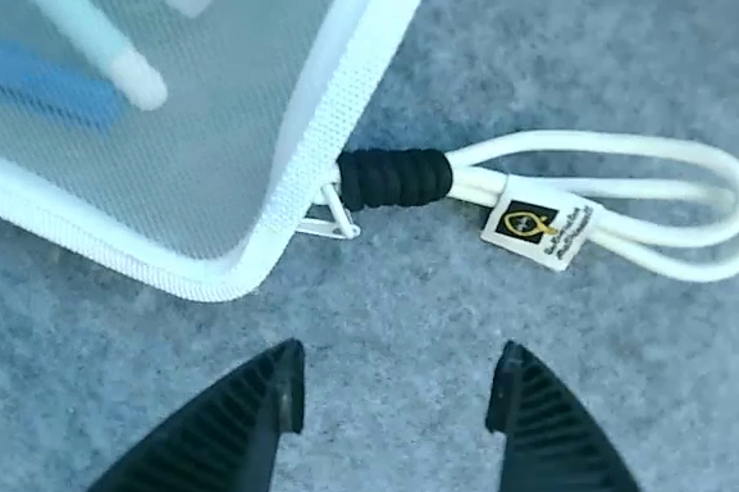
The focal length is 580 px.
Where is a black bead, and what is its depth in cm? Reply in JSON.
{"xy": [393, 177], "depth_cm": 17.1}
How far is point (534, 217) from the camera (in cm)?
18.1
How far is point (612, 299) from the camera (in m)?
0.199
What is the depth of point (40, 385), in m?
0.186
